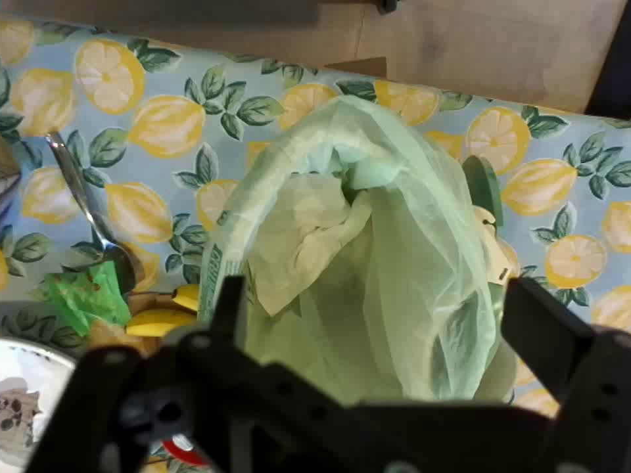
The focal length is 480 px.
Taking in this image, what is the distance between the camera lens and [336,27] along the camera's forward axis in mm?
1279

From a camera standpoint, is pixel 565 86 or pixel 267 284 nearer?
pixel 267 284

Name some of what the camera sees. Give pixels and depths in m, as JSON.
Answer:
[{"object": "pale-green plastic liner", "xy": [430, 289], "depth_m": 0.396}, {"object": "blue lemon-print tablecloth", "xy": [598, 272], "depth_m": 0.647}, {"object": "silver metal spoon", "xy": [79, 186], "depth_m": 0.553}]

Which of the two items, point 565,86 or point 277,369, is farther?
point 565,86

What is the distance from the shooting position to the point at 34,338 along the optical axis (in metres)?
0.615

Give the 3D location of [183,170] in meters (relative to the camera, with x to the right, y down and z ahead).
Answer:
(-0.156, -0.078, 0.561)

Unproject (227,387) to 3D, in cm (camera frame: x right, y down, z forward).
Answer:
(-1.7, 3.0, 9.3)

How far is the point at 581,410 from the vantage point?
89 millimetres

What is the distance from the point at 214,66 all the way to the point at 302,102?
0.106m

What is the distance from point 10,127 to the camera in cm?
52.9

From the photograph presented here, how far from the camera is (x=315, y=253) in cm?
53.9

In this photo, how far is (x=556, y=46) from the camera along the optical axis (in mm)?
1353

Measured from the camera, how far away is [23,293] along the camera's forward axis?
1.945ft

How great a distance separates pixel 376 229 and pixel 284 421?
43.0 cm

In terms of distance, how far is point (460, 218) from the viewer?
0.349m

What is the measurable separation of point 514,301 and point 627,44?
5.017ft

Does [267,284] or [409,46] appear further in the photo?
[409,46]

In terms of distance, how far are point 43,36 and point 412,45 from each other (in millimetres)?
1027
